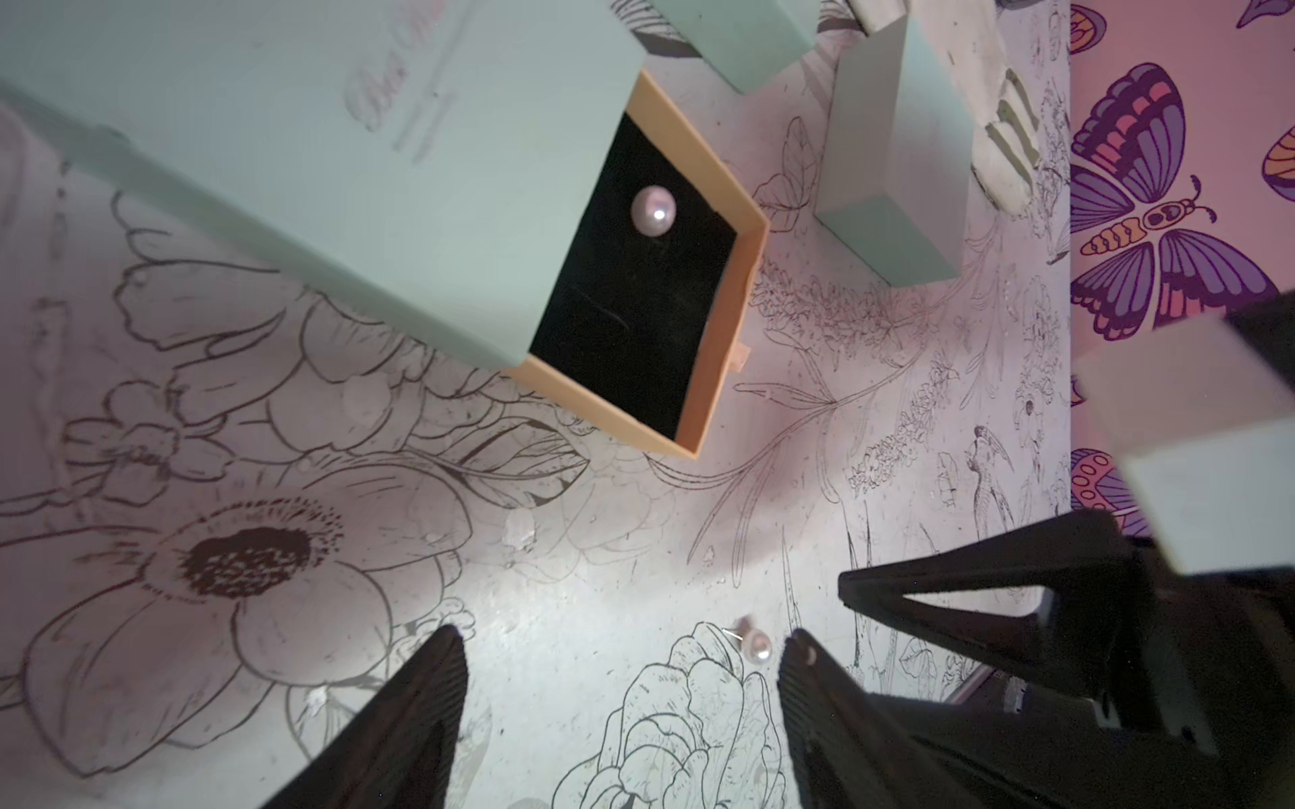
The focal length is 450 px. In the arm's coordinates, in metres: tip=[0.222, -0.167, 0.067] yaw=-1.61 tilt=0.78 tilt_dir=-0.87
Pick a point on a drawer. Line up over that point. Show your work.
Drawer: pixel (720, 328)
Going straight down, the gripper lands at: (511, 572)
Gap right in the picture ~ 0.064 m
Gap up in the picture ~ 0.076 m
Picture right, in the arm's axes = (cos(yaw), sin(yaw)) = (cos(-1.61), sin(-1.61)) = (-0.039, -0.999)
Picture up, in the arm's axes = (-sin(yaw), cos(yaw)) = (0.999, -0.039)
Move = gap right * picture right + gap up * picture up = 0.064 * (-0.039, -0.999) + 0.076 * (0.999, -0.039) = (0.073, -0.067) m
Goal = tip + move = (0.222, -0.167) + (0.073, -0.067) = (0.295, -0.234) m
Distance to move = sqrt(0.073**2 + (-0.067)**2) = 0.099 m
Lined up already (within 0.02 m)? 0.099 >= 0.02, so no
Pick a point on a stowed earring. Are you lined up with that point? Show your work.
Stowed earring: pixel (652, 210)
Going straight down, the gripper lands at: (511, 572)
Gap right in the picture ~ 0.030 m
Gap up in the picture ~ 0.104 m
Picture right, in the arm's axes = (cos(yaw), sin(yaw)) = (cos(-1.61), sin(-1.61)) = (-0.039, -0.999)
Picture up, in the arm's axes = (-sin(yaw), cos(yaw)) = (0.999, -0.039)
Move = gap right * picture right + gap up * picture up = 0.030 * (-0.039, -0.999) + 0.104 * (0.999, -0.039) = (0.103, -0.034) m
Goal = tip + move = (0.222, -0.167) + (0.103, -0.034) = (0.325, -0.201) m
Distance to move = sqrt(0.103**2 + (-0.034)**2) = 0.108 m
Lined up (within 0.02 m)? 0.108 >= 0.02, so no
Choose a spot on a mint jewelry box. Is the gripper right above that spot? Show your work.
Mint jewelry box: pixel (315, 176)
Going straight down, the gripper lands at: (511, 572)
Gap right in the picture ~ -0.055 m
Gap up in the picture ~ 0.089 m
Picture right, in the arm's axes = (cos(yaw), sin(yaw)) = (cos(-1.61), sin(-1.61)) = (-0.039, -0.999)
Picture up, in the arm's axes = (-sin(yaw), cos(yaw)) = (0.999, -0.039)
Move = gap right * picture right + gap up * picture up = -0.055 * (-0.039, -0.999) + 0.089 * (0.999, -0.039) = (0.091, 0.051) m
Goal = tip + move = (0.222, -0.167) + (0.091, 0.051) = (0.313, -0.116) m
Distance to move = sqrt(0.091**2 + 0.051**2) = 0.104 m
Lined up (within 0.02 m)? 0.104 >= 0.02, so no
